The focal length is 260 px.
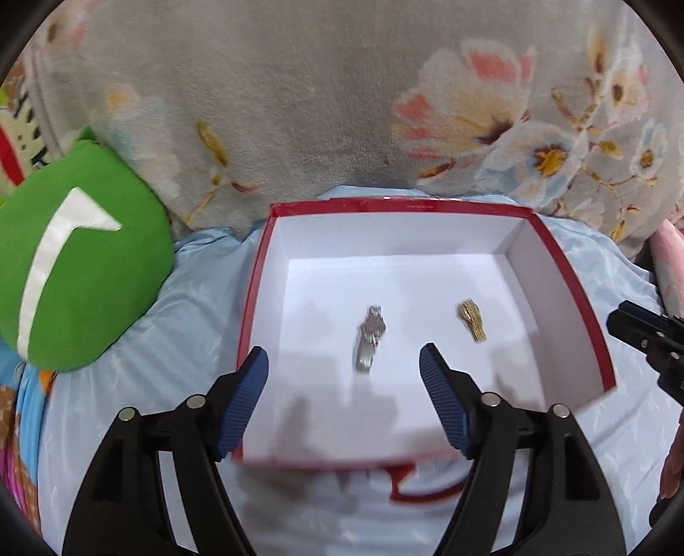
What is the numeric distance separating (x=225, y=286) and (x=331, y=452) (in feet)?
0.703

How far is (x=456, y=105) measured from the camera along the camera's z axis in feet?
0.769

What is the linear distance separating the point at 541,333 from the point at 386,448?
0.761 ft

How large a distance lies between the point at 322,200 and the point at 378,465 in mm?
243

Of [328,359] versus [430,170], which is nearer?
[328,359]

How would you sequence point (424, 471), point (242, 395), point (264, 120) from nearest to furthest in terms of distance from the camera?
1. point (242, 395)
2. point (424, 471)
3. point (264, 120)

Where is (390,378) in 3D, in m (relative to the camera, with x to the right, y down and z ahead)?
(0.048, 0.098, 0.240)

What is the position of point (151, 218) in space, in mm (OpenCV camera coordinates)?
(-267, -83, 293)

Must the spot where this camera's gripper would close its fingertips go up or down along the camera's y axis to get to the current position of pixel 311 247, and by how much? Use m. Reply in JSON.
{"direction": "up", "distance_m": 0.071}

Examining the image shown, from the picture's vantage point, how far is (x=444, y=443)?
196 millimetres

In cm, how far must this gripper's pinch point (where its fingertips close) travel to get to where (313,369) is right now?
13.2

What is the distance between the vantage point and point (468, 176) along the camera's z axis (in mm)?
330

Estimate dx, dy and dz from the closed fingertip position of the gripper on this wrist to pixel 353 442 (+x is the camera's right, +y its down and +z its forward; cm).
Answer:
(1.1, 11.2, 7.2)

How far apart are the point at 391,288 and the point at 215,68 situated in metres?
0.320

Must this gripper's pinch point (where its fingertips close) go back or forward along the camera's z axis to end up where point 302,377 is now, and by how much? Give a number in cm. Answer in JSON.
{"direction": "forward", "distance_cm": 11.2}

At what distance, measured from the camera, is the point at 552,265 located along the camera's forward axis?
0.238m

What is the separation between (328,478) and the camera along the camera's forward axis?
0.178 m

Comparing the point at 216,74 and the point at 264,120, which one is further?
the point at 264,120

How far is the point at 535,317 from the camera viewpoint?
268 mm

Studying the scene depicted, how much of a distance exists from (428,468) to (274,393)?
0.529 ft

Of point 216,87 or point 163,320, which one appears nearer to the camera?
point 216,87

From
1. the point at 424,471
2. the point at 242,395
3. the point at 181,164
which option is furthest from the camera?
the point at 181,164

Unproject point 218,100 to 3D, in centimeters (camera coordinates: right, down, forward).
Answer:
(-13.4, -19.2, 21.6)

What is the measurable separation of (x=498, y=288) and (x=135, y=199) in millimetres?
503

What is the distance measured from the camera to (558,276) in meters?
0.229

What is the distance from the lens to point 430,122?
259 millimetres

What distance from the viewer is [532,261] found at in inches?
10.88
